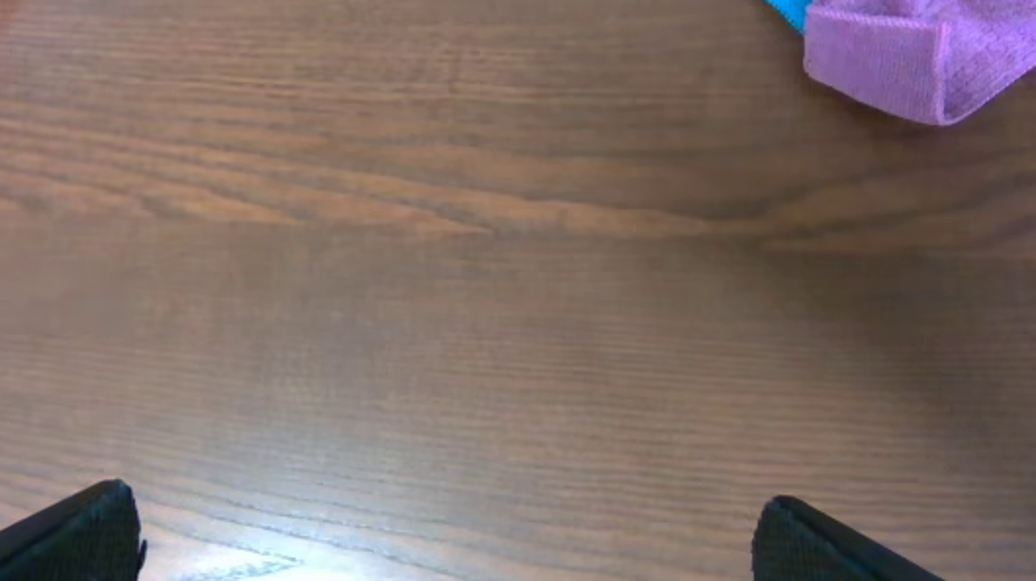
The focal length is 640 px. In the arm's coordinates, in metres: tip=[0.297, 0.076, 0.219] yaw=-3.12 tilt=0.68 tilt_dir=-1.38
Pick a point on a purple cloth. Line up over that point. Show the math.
Purple cloth: pixel (929, 28)
Spot straight below the gripper: (508, 487)
Offset right in the picture ≈ 0.205 m
Offset up in the picture ≈ 0.212 m
Picture right, in the arm's axes = (cos(yaw), sin(yaw)) = (cos(-3.12), sin(-3.12)) = (-1.000, -0.022)
Picture up, in the arm's axes = (-sin(yaw), cos(yaw)) = (0.022, -1.000)
Move = offset right × picture right + offset up × picture up = 0.205 × (-1.000, -0.022) + 0.212 × (0.022, -1.000) = (-0.200, -0.217) m
New position = tip + move = (0.297, 0.076) + (-0.200, -0.217) = (0.097, -0.141) m
Distance to move = √((-0.200)² + (-0.217)²) = 0.295 m
Lined up already (within 0.02 m)? 0.295 ≥ 0.02, so no
